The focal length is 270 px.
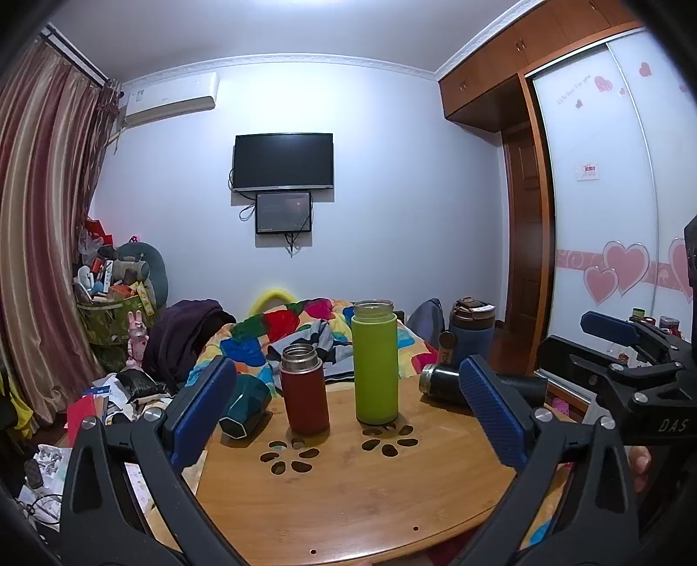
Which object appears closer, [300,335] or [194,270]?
[300,335]

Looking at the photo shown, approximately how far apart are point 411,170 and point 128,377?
7.450 ft

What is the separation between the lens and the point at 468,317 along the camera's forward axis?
39.8 centimetres

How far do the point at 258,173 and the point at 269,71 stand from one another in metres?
0.979

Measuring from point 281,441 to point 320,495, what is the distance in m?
0.115

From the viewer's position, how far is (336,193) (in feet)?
6.381

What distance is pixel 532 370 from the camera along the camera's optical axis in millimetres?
1378

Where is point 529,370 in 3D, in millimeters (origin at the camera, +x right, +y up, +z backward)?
(1189, -587, -1394)

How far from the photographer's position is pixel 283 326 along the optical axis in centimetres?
95.6

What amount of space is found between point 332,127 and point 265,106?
1.870ft

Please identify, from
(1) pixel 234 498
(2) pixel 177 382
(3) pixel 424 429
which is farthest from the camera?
(2) pixel 177 382

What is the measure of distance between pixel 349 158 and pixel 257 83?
1.034 m

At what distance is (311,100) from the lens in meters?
1.779

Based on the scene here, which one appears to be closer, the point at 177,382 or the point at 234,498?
the point at 234,498

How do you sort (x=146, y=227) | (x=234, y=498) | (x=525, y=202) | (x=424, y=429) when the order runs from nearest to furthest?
1. (x=234, y=498)
2. (x=424, y=429)
3. (x=146, y=227)
4. (x=525, y=202)

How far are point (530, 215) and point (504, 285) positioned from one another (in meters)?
0.778

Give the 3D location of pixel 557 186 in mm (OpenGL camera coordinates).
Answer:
(1218, 551, -1135)

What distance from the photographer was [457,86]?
1764 mm

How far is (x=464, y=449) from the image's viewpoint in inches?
10.65

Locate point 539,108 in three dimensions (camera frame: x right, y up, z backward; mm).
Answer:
(1199, 1085, -1086)

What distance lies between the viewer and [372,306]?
0.347 m

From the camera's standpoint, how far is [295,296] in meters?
1.988

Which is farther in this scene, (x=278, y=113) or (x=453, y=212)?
(x=453, y=212)
